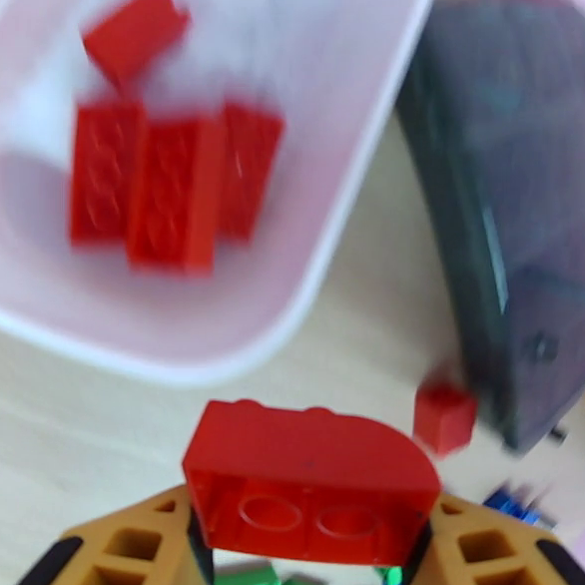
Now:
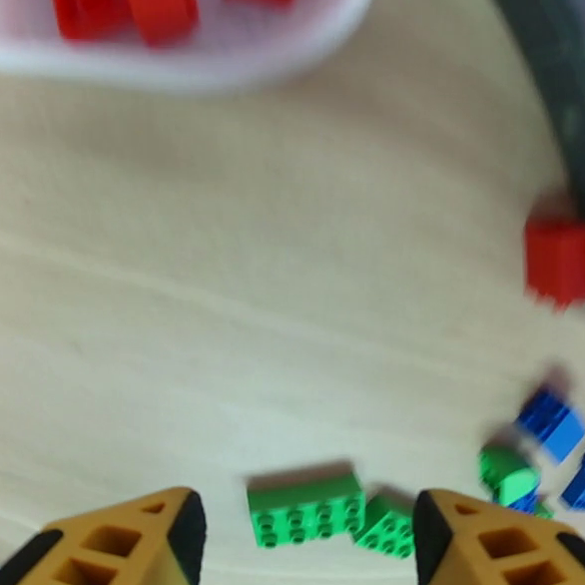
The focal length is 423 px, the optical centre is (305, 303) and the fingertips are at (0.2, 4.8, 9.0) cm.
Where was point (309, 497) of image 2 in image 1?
[239, 583]
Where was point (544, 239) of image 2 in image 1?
[429, 410]
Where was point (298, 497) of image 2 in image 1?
[231, 584]
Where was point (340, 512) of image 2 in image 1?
out of view
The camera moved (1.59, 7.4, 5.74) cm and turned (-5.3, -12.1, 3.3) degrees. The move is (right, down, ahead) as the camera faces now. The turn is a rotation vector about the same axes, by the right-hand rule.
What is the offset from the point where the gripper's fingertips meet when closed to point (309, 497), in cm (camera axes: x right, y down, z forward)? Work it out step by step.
Match in image 1: (239, 583)
Lens distortion: too large to triangulate
Depth ≈ 21.0 cm
Right of the camera ≈ 0.2 cm
Down from the camera ≈ 10.5 cm
From the fingertips = (right, down, depth) − fingertips = (0.2, 10.5, 21.0) − (0.2, 4.8, 9.0) = (0.0, 5.7, 12.0) cm
Between the fingers? no
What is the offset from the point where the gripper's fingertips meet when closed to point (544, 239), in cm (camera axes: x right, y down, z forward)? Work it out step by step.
Match in image 1: (429, 410)
Lens distortion: too large to triangulate
Depth ≈ 19.0 cm
Right of the camera ≈ 12.4 cm
Down from the camera ≈ -3.3 cm
From the fingertips = (right, down, depth) − fingertips = (12.4, -3.3, 19.0) − (0.2, 4.8, 9.0) = (12.2, -8.1, 10.0) cm
Between the fingers? no
